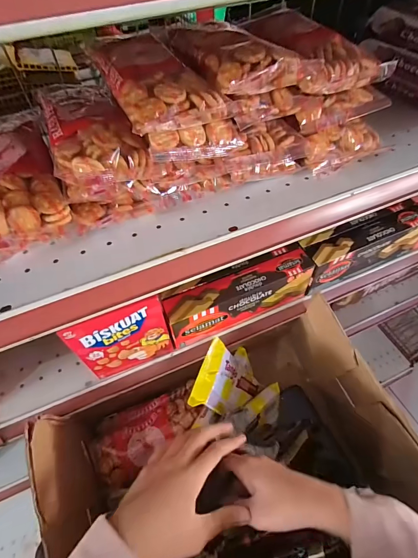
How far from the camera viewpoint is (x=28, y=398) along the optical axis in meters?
0.42

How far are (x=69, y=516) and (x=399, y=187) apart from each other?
553mm

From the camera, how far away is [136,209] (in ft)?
1.00

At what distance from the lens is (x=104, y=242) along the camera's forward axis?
0.30 m

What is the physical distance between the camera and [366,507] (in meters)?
0.29

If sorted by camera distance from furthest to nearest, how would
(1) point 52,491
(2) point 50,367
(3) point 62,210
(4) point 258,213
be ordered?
(2) point 50,367 → (1) point 52,491 → (4) point 258,213 → (3) point 62,210

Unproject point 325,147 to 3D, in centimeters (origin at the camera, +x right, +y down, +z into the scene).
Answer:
(11.4, -12.8, 30.2)

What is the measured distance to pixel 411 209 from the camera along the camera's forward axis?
1.590 ft

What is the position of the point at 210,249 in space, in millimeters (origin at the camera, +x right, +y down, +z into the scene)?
(1, -28, 297)

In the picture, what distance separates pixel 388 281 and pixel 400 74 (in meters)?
0.45

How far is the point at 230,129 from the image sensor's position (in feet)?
0.90

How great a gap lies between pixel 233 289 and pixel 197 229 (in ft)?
0.40

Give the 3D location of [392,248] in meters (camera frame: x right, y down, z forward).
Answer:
(0.290, -0.049, 0.488)

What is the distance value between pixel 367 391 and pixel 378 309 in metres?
0.41

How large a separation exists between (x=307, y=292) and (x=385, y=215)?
165 millimetres

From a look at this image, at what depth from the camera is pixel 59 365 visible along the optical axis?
0.44m

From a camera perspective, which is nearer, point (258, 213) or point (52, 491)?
point (258, 213)

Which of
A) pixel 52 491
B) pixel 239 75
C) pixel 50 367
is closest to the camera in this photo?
pixel 239 75

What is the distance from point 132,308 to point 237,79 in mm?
232

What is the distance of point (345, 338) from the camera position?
41.2 cm

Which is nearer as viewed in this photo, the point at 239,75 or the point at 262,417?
the point at 239,75

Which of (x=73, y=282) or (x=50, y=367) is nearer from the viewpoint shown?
(x=73, y=282)

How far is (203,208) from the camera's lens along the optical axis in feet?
1.05
